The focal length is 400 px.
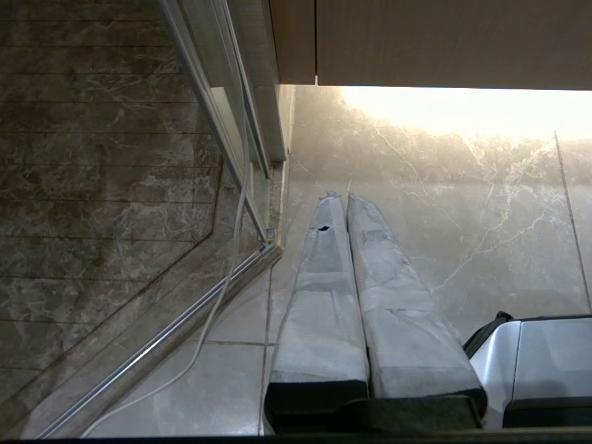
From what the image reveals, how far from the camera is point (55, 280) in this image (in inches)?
27.03

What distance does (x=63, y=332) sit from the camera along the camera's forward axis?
25.80 inches

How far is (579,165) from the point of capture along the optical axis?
0.770m

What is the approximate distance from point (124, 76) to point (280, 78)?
430mm

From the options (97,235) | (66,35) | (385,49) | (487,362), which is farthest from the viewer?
(66,35)

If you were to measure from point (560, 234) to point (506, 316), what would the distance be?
0.390 m

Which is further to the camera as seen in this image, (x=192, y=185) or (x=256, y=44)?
(x=192, y=185)

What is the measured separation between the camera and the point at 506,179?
2.468 feet

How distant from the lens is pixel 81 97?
0.839 m

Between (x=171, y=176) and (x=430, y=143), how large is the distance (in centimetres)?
50.4

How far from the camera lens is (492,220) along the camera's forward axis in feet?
2.372

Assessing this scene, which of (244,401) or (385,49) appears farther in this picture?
(244,401)

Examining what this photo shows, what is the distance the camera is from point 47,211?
29.05 inches

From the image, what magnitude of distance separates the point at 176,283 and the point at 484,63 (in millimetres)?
583

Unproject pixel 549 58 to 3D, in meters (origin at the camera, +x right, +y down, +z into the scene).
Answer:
(0.340, -0.219, 0.528)

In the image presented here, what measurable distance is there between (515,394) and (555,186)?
50.1 centimetres

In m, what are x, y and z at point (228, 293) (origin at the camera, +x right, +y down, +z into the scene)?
(-0.114, 0.119, 0.669)

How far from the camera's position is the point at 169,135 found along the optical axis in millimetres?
802

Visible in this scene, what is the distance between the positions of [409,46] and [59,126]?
68.6 cm

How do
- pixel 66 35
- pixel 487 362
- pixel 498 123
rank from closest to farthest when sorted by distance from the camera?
pixel 487 362, pixel 498 123, pixel 66 35

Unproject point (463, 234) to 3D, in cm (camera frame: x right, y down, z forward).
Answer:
(30.1, 2.2, 71.5)

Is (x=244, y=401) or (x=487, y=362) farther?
(x=244, y=401)

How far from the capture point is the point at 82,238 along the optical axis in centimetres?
71.5
